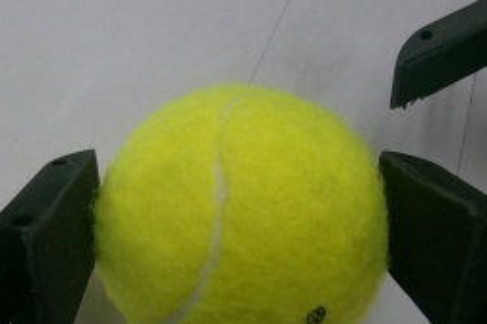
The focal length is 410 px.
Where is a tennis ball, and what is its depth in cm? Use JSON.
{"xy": [239, 209], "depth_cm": 6.4}
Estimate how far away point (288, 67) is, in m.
0.165
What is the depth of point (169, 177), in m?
0.068
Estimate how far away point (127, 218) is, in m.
0.072
